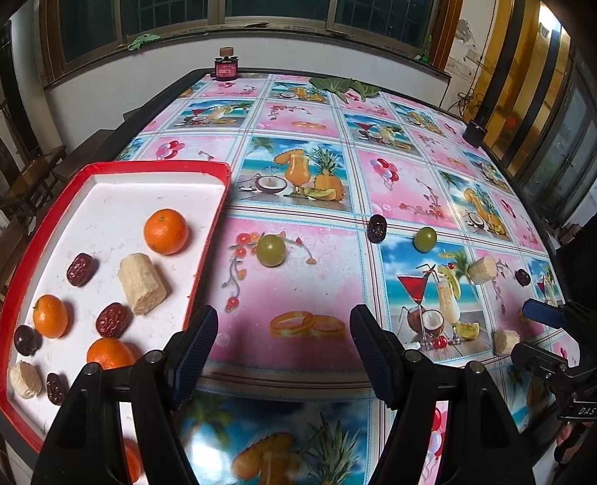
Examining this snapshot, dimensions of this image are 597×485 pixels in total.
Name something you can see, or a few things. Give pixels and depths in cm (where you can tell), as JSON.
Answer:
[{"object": "red tray", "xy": [214, 210]}, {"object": "table", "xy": [334, 210], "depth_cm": 23.6}, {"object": "small red jar", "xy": [227, 67], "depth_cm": 44.0}, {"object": "dark cup", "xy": [475, 133]}]

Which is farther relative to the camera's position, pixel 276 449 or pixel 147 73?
pixel 147 73

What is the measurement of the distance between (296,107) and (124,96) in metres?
1.433

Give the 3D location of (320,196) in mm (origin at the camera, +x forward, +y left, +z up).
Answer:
(247, -24, 49)

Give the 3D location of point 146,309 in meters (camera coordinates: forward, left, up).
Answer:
(0.138, 0.107, -0.047)

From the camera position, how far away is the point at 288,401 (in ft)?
0.425

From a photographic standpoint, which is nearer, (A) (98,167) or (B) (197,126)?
(A) (98,167)

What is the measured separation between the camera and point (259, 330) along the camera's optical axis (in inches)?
6.16

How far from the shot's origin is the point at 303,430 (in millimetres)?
118

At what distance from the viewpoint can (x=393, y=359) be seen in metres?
0.073

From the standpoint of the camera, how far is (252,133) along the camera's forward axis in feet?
1.010

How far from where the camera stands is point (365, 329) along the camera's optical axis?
3.67 inches

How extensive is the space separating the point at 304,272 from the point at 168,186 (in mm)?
170

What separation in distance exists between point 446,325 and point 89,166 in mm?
425

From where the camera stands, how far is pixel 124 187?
21.6cm

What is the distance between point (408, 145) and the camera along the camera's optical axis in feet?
1.174

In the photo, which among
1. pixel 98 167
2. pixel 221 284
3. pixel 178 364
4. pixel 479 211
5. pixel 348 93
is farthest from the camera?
pixel 348 93

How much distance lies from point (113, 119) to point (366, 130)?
1701 millimetres
